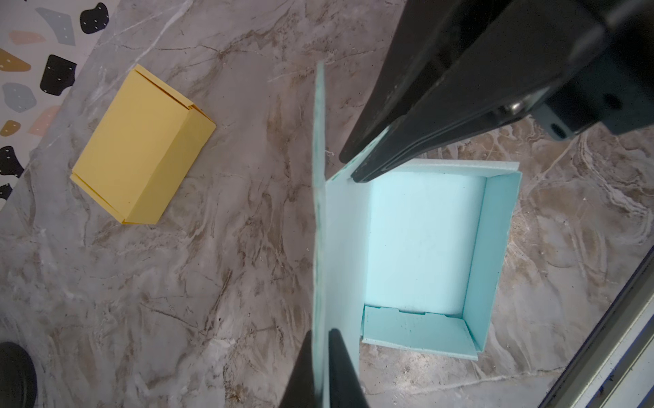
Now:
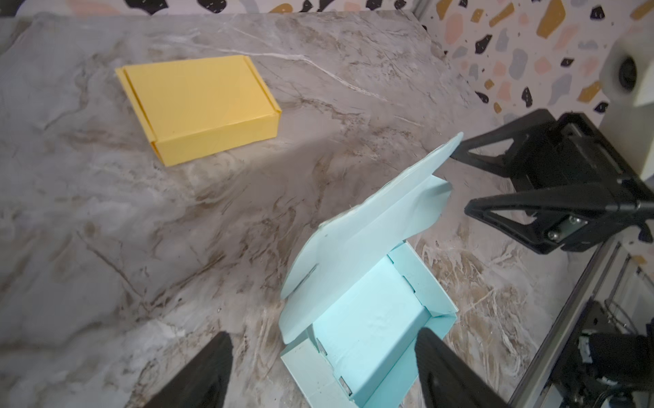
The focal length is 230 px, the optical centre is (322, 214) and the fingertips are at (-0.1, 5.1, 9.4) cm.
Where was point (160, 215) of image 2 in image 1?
[175, 263]
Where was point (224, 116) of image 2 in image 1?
[152, 155]
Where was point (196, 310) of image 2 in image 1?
[233, 322]
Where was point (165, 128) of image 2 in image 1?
[122, 203]
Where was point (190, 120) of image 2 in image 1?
[133, 182]
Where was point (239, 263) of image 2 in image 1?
[245, 271]
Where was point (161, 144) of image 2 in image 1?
[130, 218]
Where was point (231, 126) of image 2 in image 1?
[164, 159]
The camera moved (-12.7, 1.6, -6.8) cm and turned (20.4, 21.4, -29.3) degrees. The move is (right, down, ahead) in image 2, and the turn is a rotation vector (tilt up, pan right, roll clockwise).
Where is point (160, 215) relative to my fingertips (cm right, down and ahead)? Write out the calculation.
Same point in image 1: (175, 263)
Lens distortion: small
With the camera's turn undone = (175, 263) rotated by (-20.4, -21.4, 29.3) degrees = (-60, 239)
Disparity in x = -60 − 160 = -220 px
Pixels from centre = -60 − 322 = -382 px
Depth = (focal length × move right − pixels from centre × move ahead) ÷ disparity = (230 × (-12.7) − (-382) × (-6.8)) ÷ (-220) = (-2921 − 2597.6) ÷ (-220) = -5518.6 ÷ (-220) = 25.1 cm
Right of the camera = (x − centre x) × depth ÷ focal length = (160 − 322) × 25.1 ÷ 230 = -17.7 cm
Down from the camera = (y − centre y) × depth ÷ focal length = (215 − 214) × 25.1 ÷ 230 = 0.1 cm
Offset = (right, down, depth) − fingertips = (-17.7, 0.1, 25.1) − (-0.1, 5.1, 9.4) = (-17.6, -5.0, 15.7) cm
Between the fingers? no
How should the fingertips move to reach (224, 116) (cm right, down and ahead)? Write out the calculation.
Same point in image 1: (152, 155)
Lens distortion: small
With the camera's turn undone = (152, 155) rotated by (-20.4, -21.4, 29.3) degrees = (54, 107)
Disparity in x = 54 − 224 = -170 px
Pixels from centre = 54 − 322 = -268 px
Depth = (focal length × move right − pixels from centre × move ahead) ÷ disparity = (230 × (-12.7) − (-268) × (-6.8)) ÷ (-170) = (-2921 − 1822.4) ÷ (-170) = -4743.4 ÷ (-170) = 27.9 cm
Right of the camera ≈ -12.0 cm
Down from the camera ≈ -11.1 cm
Offset = (right, down, depth) − fingertips = (-12.0, -11.1, 27.9) − (-0.1, 5.1, 9.4) = (-11.9, -16.2, 18.5) cm
Between the fingers? no
